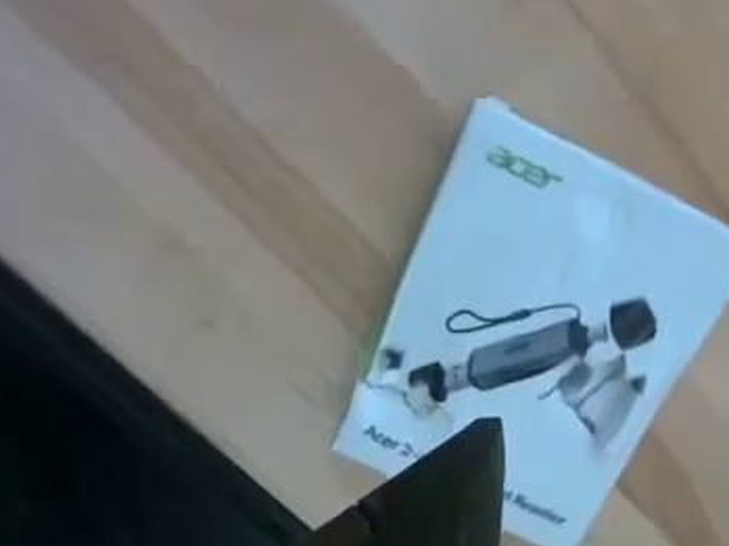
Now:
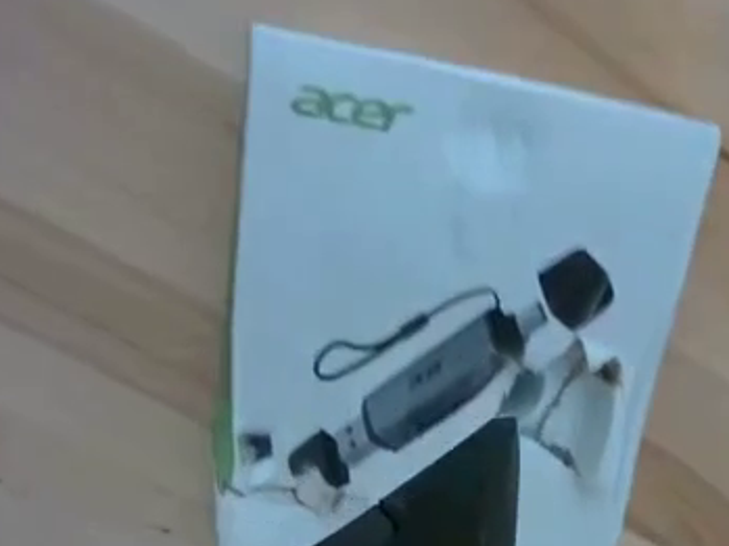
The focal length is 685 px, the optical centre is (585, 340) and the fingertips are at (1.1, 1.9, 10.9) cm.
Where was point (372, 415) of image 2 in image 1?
[474, 363]
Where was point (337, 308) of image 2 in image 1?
[475, 287]
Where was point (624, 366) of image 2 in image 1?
[648, 382]
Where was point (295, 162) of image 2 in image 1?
[477, 191]
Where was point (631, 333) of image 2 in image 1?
[660, 363]
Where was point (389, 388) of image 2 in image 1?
[490, 349]
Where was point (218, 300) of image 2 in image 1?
[392, 255]
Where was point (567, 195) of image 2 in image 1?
[645, 261]
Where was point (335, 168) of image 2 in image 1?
[501, 202]
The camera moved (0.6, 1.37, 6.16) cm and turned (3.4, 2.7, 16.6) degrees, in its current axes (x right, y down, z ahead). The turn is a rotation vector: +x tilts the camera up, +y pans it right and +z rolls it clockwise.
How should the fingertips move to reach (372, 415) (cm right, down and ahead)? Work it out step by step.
Same point in image 1: (474, 363)
Lens distortion: small
Corrected for the turn = (474, 363) rotated by (-3.4, -2.7, -16.6) degrees = (458, 440)
Shift in x = 458 - 372 = 86 px
Pixels from centre = 458 - 585 = -127 px
Depth = (focal length * move right - pixels from centre * move ahead) / shift = (685 * 0.6 - (-127) * 6.16) / 86 = (411 - (-782.32)) / 86 = 1193.32 / 86 = 13.9 cm
Right of the camera = (x - centre x) * depth / focal length = (372 - 585) * 13.9 / 685 = -4.3 cm
Down from the camera = (y - centre y) * depth / focal length = (415 - 340) * 13.9 / 685 = 1.5 cm
Offset = (right, down, depth) - fingertips = (-4.3, 1.5, 13.9) - (1.1, 1.9, 10.9) = (-5.4, -0.4, 3.0) cm
Between the fingers? no
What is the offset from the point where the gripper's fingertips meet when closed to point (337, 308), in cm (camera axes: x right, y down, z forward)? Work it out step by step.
Same point in image 1: (475, 287)
Lens distortion: small
Corrected for the turn = (475, 287) rotated by (-3.4, -2.7, -16.6) degrees = (437, 365)
Shift in x = 437 - 337 = 100 px
Pixels from centre = 437 - 585 = -148 px
Depth = (focal length * move right - pixels from centre * move ahead) / shift = (685 * 0.6 - (-148) * 6.16) / 100 = (411 - (-911.68)) / 100 = 1322.68 / 100 = 13.2 cm
Right of the camera = (x - centre x) * depth / focal length = (337 - 585) * 13.2 / 685 = -4.8 cm
Down from the camera = (y - centre y) * depth / focal length = (308 - 340) * 13.2 / 685 = -0.6 cm
Offset = (right, down, depth) - fingertips = (-4.8, -0.6, 13.2) - (1.1, 1.9, 10.9) = (-5.9, -2.5, 2.3) cm
Between the fingers? no
